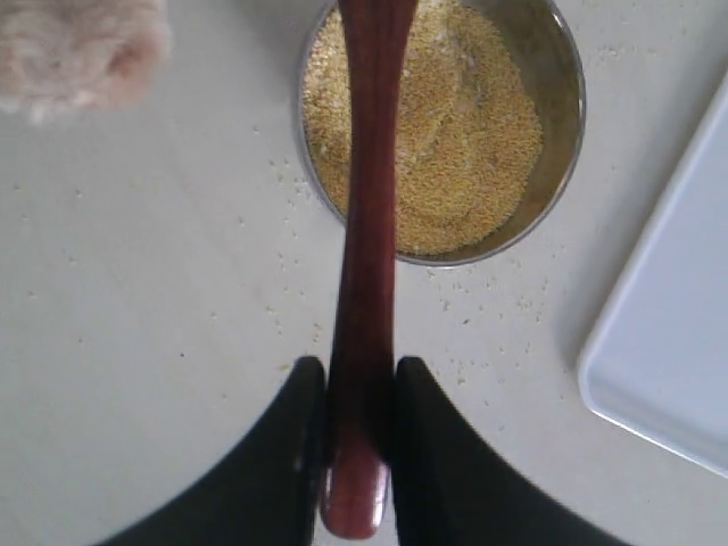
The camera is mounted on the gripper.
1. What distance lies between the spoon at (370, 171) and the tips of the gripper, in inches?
Roughly 1.9 inches.
